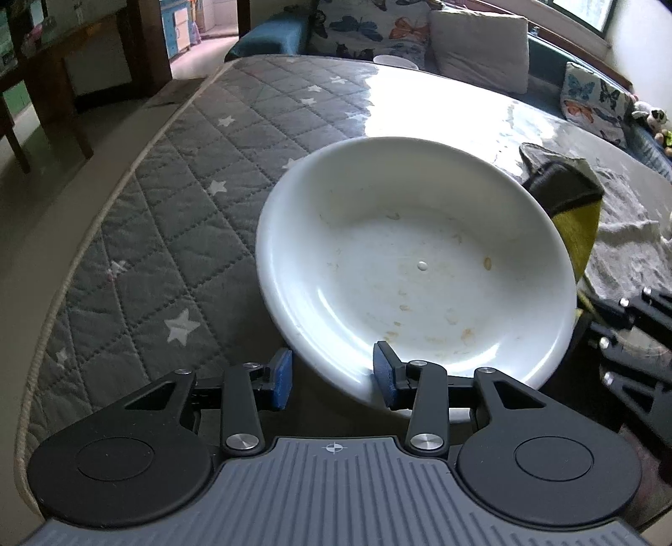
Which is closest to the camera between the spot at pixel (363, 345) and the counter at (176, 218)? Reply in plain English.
The spot at pixel (363, 345).
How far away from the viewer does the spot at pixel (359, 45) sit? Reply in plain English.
About 120.4 cm from the camera.
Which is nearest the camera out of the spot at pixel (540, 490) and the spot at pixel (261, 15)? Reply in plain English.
It looks like the spot at pixel (540, 490) is nearer.
